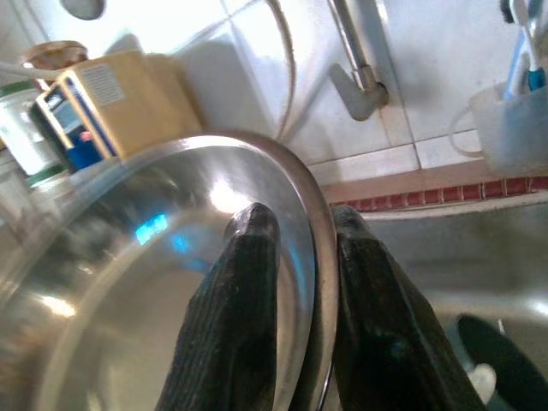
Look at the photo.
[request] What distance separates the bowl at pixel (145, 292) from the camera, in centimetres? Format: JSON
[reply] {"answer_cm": 16.9}
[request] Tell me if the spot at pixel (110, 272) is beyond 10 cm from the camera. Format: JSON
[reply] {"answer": true}
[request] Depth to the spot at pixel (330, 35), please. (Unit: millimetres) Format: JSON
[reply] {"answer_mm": 420}
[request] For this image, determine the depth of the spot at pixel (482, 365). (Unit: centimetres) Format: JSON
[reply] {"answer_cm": 21.4}
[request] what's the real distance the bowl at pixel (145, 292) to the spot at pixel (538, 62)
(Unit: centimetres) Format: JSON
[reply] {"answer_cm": 34.1}
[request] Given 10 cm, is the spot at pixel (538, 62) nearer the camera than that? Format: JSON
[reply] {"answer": false}
